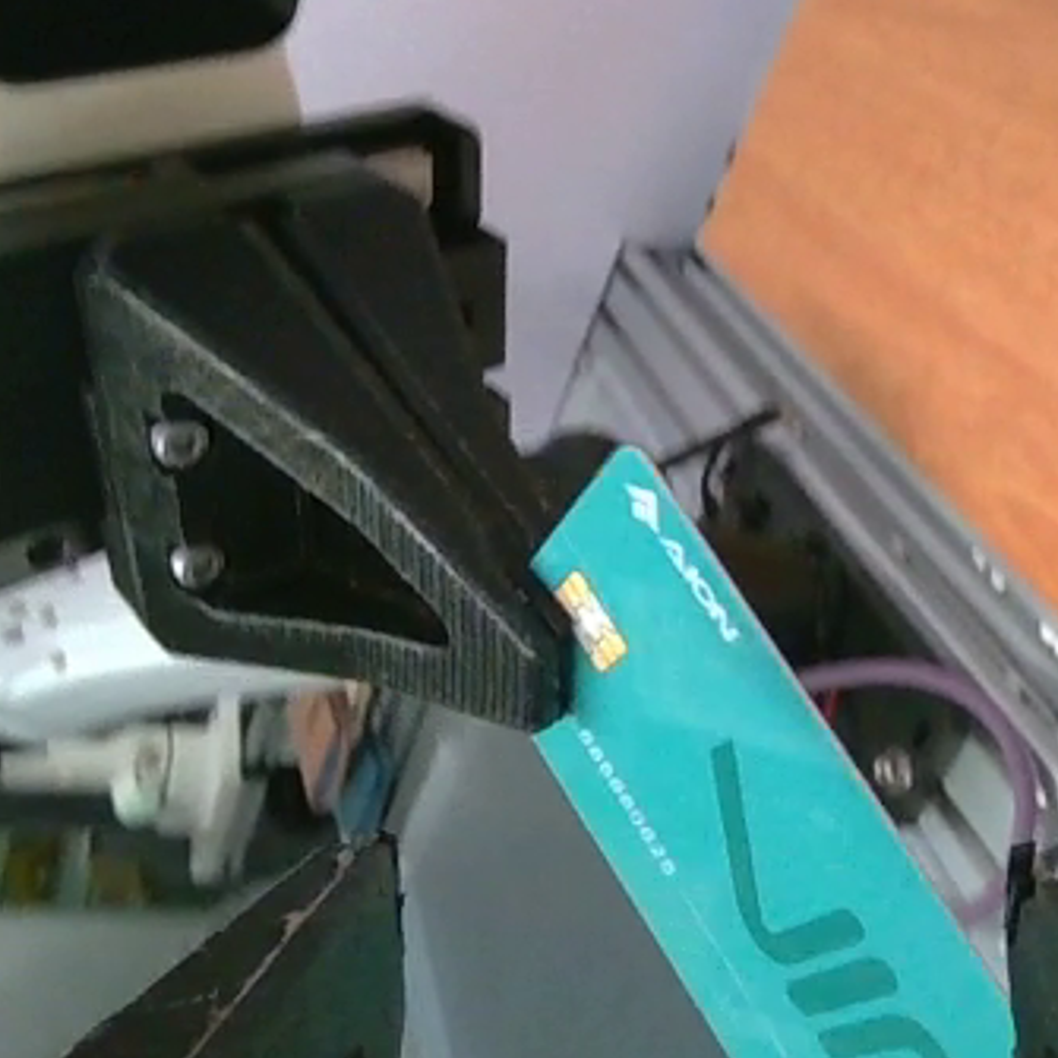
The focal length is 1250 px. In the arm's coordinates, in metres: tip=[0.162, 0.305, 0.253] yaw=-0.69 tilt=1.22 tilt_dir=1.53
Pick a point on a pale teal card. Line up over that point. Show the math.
Pale teal card: at (863, 1021)
Spot straight below the gripper: right of the picture
Offset right in the picture ≈ -0.025 m
Offset up in the picture ≈ -0.009 m
Picture right, in the arm's axes = (cos(yaw), sin(yaw)) = (cos(-0.69), sin(-0.69)) = (0.771, -0.637)
Picture up, in the arm's axes = (-sin(yaw), cos(yaw)) = (0.637, 0.771)
Move = offset right × picture right + offset up × picture up = -0.025 × (0.771, -0.637) + (-0.009) × (0.637, 0.771) = (-0.025, 0.009) m
Target = tip + move = (0.162, 0.305) + (-0.025, 0.009) = (0.137, 0.314) m
Length of the move = √((-0.025)² + 0.009²) = 0.027 m
Lined up before moving (within 0.02 m)? 0.027 ≥ 0.02, so no
